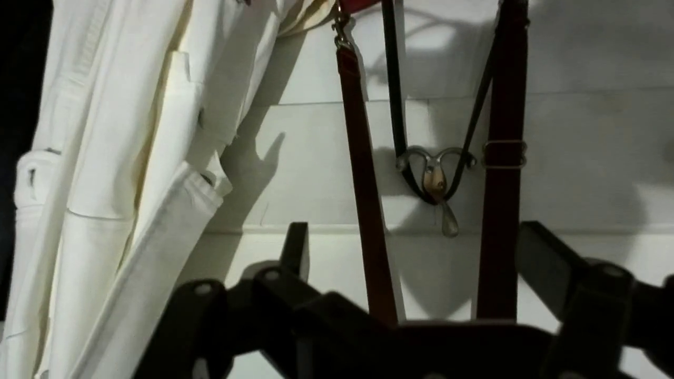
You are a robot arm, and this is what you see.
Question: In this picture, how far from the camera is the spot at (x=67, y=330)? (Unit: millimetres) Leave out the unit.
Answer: 233

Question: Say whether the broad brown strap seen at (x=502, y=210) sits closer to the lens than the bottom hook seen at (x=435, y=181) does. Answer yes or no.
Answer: Yes.

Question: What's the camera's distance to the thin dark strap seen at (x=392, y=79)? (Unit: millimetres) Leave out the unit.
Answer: 339

